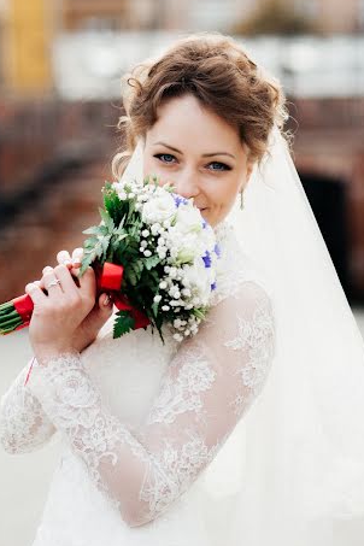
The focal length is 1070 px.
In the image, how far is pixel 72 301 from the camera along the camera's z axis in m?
2.12

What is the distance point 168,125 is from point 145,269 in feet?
1.16

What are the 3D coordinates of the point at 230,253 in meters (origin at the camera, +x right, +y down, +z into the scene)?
(0.11, -0.04, 2.41)

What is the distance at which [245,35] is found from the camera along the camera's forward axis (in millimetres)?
22557

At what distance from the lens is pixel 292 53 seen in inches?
798

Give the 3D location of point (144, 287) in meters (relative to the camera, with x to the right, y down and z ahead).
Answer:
(-0.08, 0.03, 2.15)

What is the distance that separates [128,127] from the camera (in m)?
2.60

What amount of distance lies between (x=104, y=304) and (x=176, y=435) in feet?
0.99

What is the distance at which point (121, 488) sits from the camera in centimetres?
208

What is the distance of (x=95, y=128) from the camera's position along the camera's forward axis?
64.8 feet

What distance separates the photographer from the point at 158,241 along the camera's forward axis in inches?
84.4

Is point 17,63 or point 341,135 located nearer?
point 341,135

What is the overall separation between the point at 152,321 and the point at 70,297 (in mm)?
175

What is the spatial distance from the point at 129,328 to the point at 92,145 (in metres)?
17.5

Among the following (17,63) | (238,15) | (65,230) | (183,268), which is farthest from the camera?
(238,15)

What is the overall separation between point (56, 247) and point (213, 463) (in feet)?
49.6

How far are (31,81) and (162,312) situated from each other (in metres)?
23.8

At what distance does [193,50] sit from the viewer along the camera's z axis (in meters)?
2.35

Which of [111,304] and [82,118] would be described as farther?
[82,118]

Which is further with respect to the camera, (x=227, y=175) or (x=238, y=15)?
(x=238, y=15)

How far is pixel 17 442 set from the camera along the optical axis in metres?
2.42

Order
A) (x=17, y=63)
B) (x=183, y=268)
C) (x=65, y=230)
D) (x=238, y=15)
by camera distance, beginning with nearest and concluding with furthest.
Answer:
(x=183, y=268)
(x=65, y=230)
(x=17, y=63)
(x=238, y=15)

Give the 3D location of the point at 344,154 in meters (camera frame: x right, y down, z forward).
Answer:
(2.99, -2.18, 19.84)
